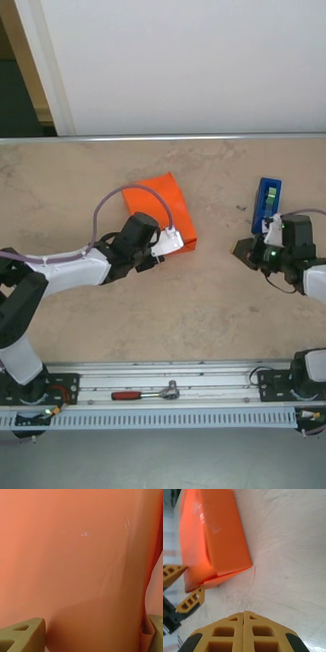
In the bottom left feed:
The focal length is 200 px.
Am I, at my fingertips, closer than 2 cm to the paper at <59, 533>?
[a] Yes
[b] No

[b] No

